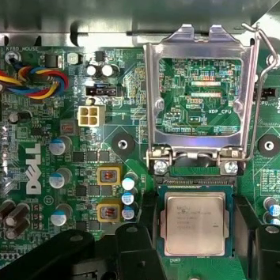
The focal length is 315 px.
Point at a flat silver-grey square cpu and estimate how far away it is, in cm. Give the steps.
Pixel: (194, 222)
Edges: (165, 224), (224, 224)
Size in the image = 224 - 165 = 59 px
True size ≈ 2.9 cm
Depth = focal length × true size / size in the image = 315 × 2.9 / 59 = 15.5 cm
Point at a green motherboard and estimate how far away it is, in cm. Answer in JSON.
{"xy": [42, 126], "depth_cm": 16.0}
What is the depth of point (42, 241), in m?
0.16
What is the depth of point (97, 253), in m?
0.10
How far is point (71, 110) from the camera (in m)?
0.16
